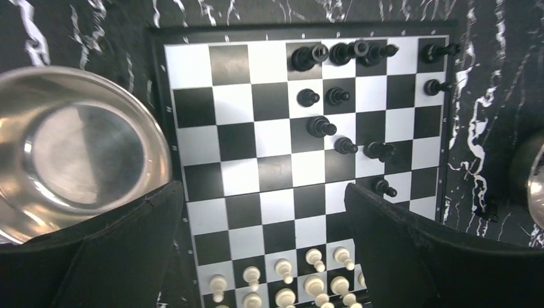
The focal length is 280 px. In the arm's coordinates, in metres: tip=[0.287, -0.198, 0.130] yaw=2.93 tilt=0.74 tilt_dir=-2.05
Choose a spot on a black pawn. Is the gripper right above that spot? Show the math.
Black pawn: pixel (320, 128)
Going straight down, the gripper lands at: (238, 158)
Error right in the picture: about 0.069 m
Error up in the picture: about 0.027 m
Picture right, in the arm's axes = (cos(yaw), sin(yaw)) = (cos(2.93), sin(2.93)) = (-0.978, 0.210)
Picture up, in the arm's axes = (-sin(yaw), cos(yaw)) = (-0.210, -0.978)
Move = error right * picture right + error up * picture up = 0.069 * (-0.978, 0.210) + 0.027 * (-0.210, -0.978) = (-0.073, -0.012) m
Target = tip + move = (0.287, -0.198) + (-0.073, -0.012) = (0.214, -0.210) m
Length of the move = sqrt((-0.073)^2 + (-0.012)^2) = 0.074 m
Lined up (within 0.02 m)? 0.074 >= 0.02, so no
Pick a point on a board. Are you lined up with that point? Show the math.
Board: pixel (265, 174)
Going straight down, the gripper lands at: (238, 158)
Error right in the picture: about 0.024 m
Error up in the picture: about -0.015 m
Picture right, in the arm's axes = (cos(yaw), sin(yaw)) = (cos(2.93), sin(2.93)) = (-0.978, 0.210)
Picture up, in the arm's axes = (-sin(yaw), cos(yaw)) = (-0.210, -0.978)
Move = error right * picture right + error up * picture up = 0.024 * (-0.978, 0.210) + (-0.015) * (-0.210, -0.978) = (-0.020, 0.020) m
Target = tip + move = (0.287, -0.198) + (-0.020, 0.020) = (0.267, -0.178) m
Length of the move = sqrt((-0.020)^2 + 0.020^2) = 0.028 m
Lined up (within 0.02 m)? 0.028 >= 0.02, so no
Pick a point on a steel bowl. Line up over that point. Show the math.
Steel bowl: pixel (85, 157)
Going straight down, the gripper lands at: (238, 158)
Error right in the picture: about -0.125 m
Error up in the picture: about 0.003 m
Picture right, in the arm's axes = (cos(yaw), sin(yaw)) = (cos(2.93), sin(2.93)) = (-0.978, 0.210)
Picture up, in the arm's axes = (-sin(yaw), cos(yaw)) = (-0.210, -0.978)
Move = error right * picture right + error up * picture up = -0.125 * (-0.978, 0.210) + 0.003 * (-0.210, -0.978) = (0.122, -0.029) m
Target = tip + move = (0.287, -0.198) + (0.122, -0.029) = (0.409, -0.227) m
Length of the move = sqrt(0.122^2 + (-0.029)^2) = 0.125 m
Already lined up (within 0.02 m)? 0.125 >= 0.02, so no
